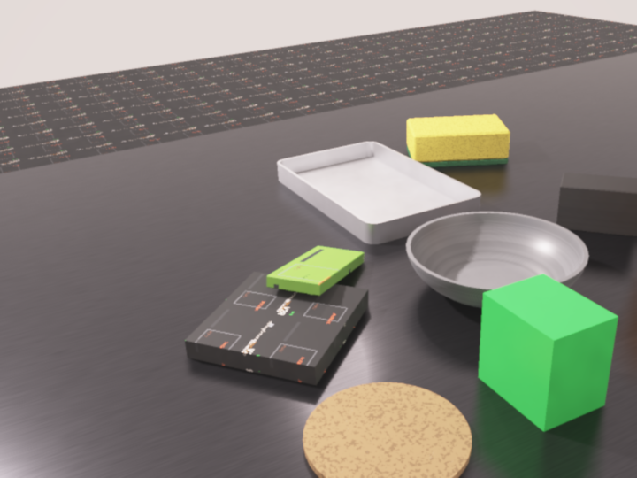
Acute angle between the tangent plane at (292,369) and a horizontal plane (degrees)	90
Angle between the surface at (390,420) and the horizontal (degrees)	0
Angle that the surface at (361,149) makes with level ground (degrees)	89
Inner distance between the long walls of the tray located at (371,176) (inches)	4.6
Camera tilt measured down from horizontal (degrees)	25
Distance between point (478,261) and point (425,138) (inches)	9.1
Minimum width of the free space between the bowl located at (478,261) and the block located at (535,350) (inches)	1.0
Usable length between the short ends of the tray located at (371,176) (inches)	7.6
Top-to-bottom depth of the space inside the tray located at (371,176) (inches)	0.7
